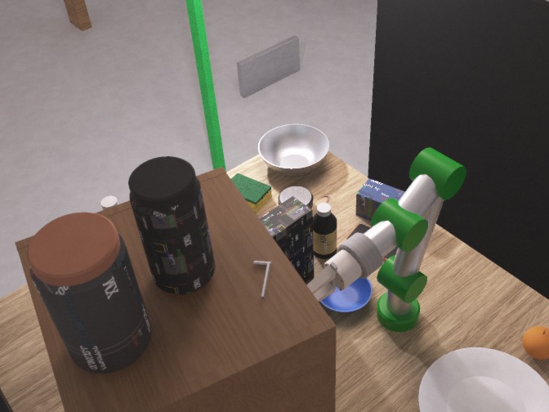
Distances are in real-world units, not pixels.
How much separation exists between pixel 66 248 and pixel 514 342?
98.6 cm

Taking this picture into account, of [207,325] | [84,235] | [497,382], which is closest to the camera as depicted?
[84,235]

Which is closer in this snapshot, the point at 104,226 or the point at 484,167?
the point at 104,226

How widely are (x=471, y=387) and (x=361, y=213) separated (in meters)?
0.486

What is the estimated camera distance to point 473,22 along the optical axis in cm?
152.5

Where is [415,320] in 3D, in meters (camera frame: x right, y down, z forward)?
(0.281, 0.227, 1.286)

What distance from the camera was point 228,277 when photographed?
28.64 inches

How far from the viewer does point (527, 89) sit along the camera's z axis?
149.5 cm

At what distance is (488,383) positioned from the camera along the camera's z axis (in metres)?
1.201

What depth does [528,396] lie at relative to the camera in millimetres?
1173

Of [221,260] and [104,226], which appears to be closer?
[104,226]

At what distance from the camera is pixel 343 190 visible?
5.291ft

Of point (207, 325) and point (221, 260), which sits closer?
point (207, 325)

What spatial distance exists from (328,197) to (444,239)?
0.297 metres

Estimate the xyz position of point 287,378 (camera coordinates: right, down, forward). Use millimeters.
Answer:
(14, 184, 690)

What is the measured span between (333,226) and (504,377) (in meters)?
0.449

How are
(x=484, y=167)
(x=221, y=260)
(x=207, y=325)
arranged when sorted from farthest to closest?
(x=484, y=167) > (x=221, y=260) > (x=207, y=325)

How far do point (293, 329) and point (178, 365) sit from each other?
123mm

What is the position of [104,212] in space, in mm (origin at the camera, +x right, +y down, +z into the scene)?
(-215, 9, 816)

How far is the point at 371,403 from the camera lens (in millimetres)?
1190

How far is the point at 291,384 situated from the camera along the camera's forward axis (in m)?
0.703

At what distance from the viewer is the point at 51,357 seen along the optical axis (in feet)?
2.178

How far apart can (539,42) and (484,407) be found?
789 millimetres
